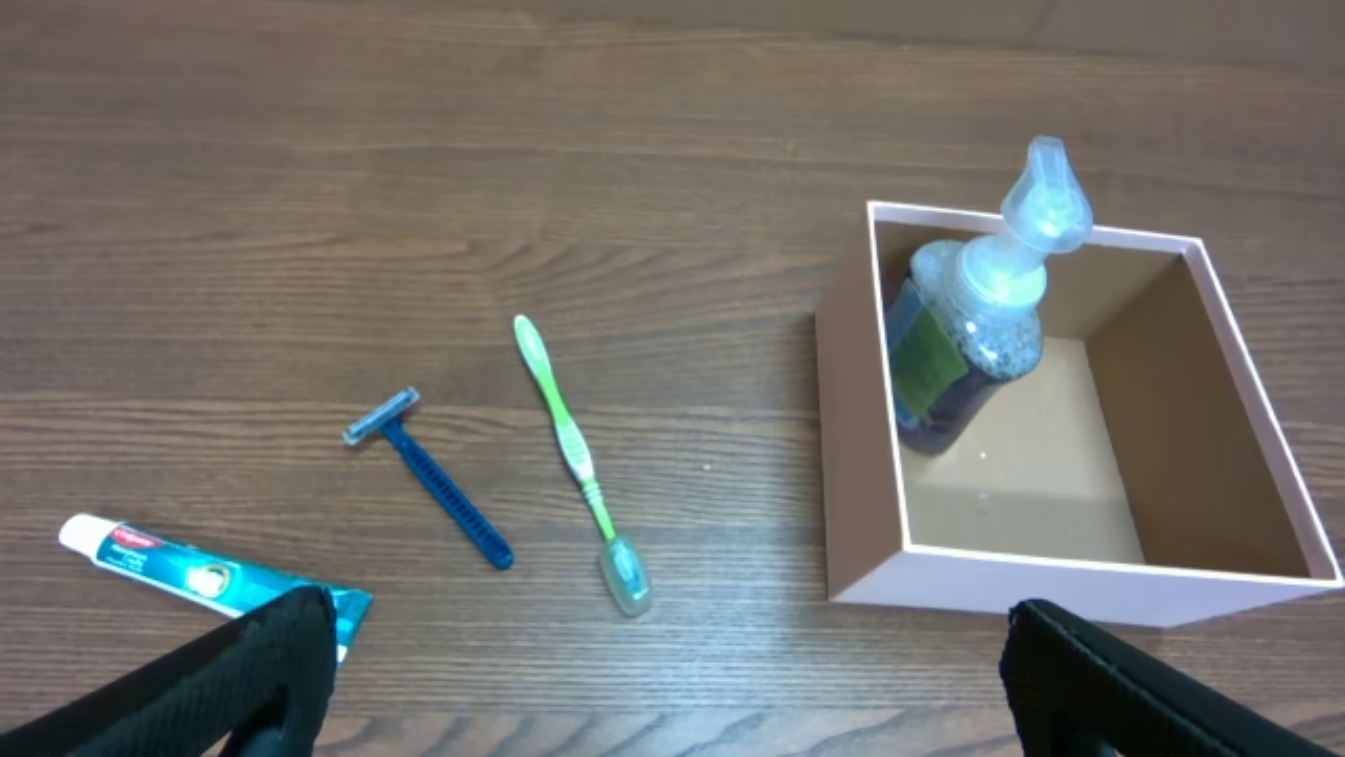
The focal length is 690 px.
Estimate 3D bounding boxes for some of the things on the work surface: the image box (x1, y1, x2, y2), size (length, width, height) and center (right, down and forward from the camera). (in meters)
1. green toothbrush: [515, 315, 654, 616]; [0.185, 0.018, 0.023]; [-0.053, 0.038, 0.371] m
2. blue razor: [343, 387, 513, 570]; [0.112, 0.040, 0.017]; [-0.118, 0.051, 0.361] m

